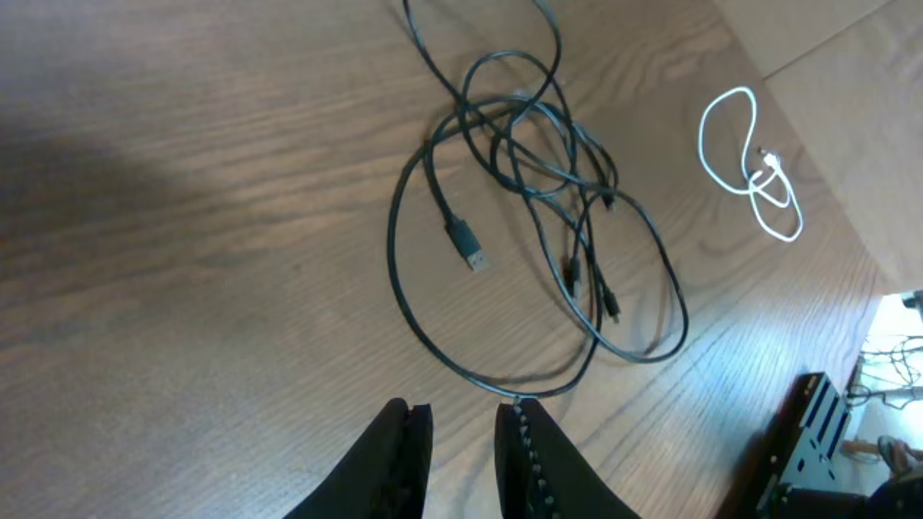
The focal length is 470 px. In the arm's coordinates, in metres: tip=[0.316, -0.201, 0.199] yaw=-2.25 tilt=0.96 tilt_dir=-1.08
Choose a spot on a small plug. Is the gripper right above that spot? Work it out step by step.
Small plug: pixel (466, 244)
Spot straight below the gripper: (282, 444)
Error right in the image ~ 0.111 m
Error up in the image ~ 0.145 m
Image right, in the arm's axes = (cos(yaw), sin(yaw)) = (cos(-2.25), sin(-2.25)) = (-0.628, -0.778)
Image up, in the arm's axes = (-sin(yaw), cos(yaw)) = (0.778, -0.628)
Move = error right * image right + error up * image up = 0.111 * (-0.628, -0.778) + 0.145 * (0.778, -0.628) = (0.043, -0.177) m
Target = tip + move = (0.316, -0.201) + (0.043, -0.177) = (0.359, -0.378) m
Distance to move = sqrt(0.043**2 + (-0.177)**2) = 0.182 m
Lined up (within 0.02 m)? 0.182 >= 0.02, so no
